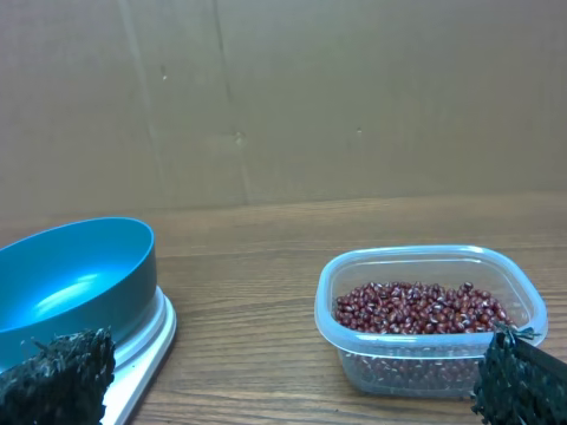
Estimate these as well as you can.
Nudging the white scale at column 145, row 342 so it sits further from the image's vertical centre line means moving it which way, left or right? left
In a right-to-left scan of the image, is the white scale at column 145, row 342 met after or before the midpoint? after
